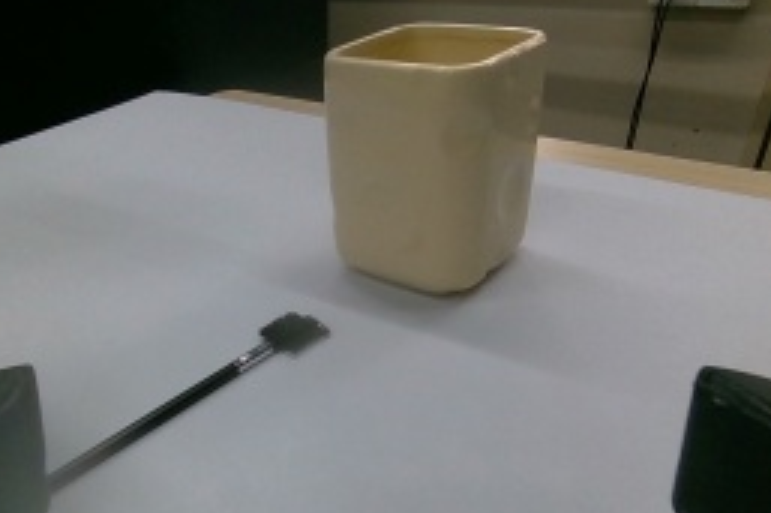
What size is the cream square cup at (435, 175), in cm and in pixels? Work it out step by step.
True size: about 13.7 cm
Edge pixels: (435, 25), (435, 292)
Apparent size = 292 - 25 = 267 px
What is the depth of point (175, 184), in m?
0.479
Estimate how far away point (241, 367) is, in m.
0.289
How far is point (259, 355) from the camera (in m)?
0.295
